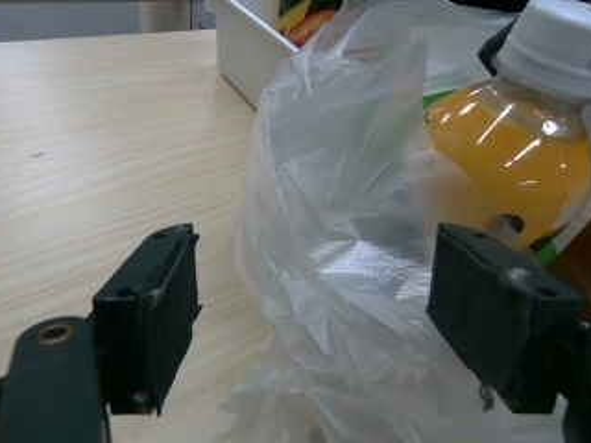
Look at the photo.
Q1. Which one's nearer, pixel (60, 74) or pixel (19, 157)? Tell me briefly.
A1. Measured from the camera, the closer of pixel (60, 74) and pixel (19, 157) is pixel (19, 157).

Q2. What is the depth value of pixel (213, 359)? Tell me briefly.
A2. Pixel (213, 359) is at a depth of 7.7 in.

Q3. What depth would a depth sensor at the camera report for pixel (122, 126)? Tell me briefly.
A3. The estimated depth of pixel (122, 126) from the camera is 12.6 in.

